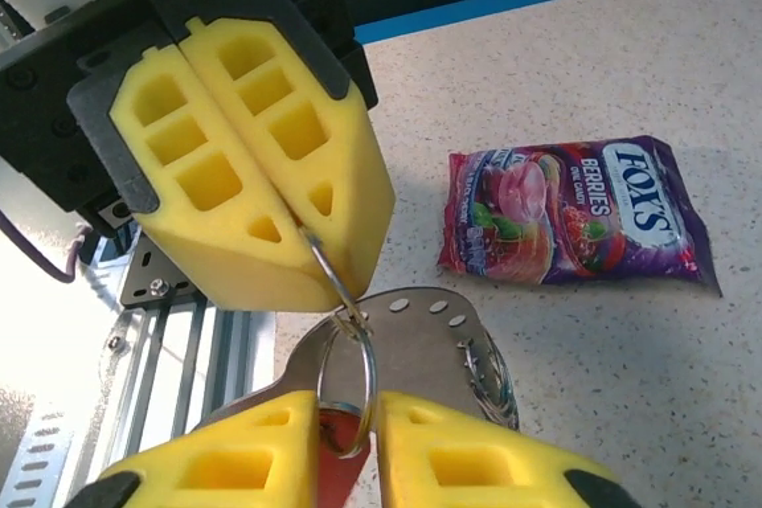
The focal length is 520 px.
How long is the snack packet at (548, 213), as best you can tell, in cm?
16.1 cm
Could you tell me how far apart the red tag at (336, 474) and the snack packet at (548, 213) really are, in cm?
27.8 cm
